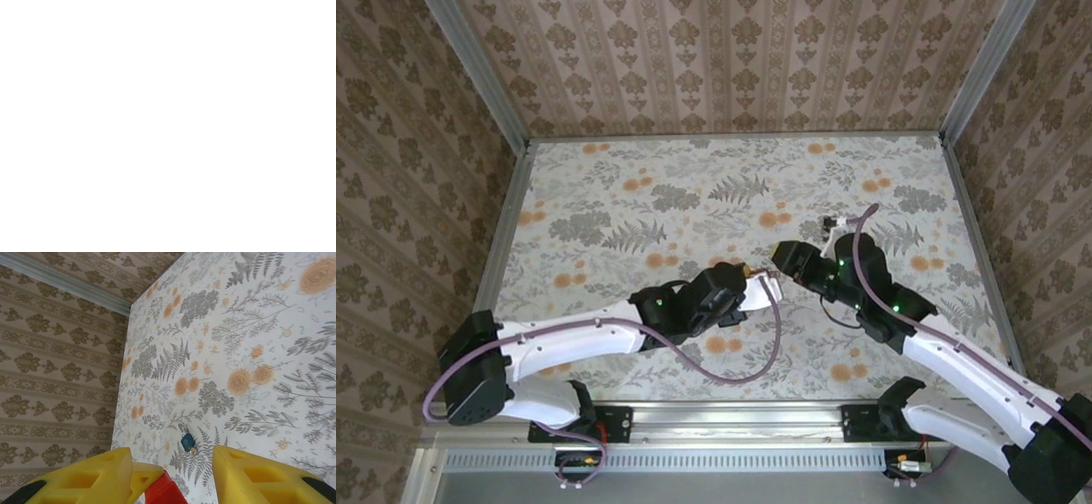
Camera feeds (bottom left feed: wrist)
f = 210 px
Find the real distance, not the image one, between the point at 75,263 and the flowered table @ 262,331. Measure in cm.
67.1 cm

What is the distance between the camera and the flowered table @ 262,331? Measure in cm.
31.0 cm

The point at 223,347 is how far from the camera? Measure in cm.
36.9 cm

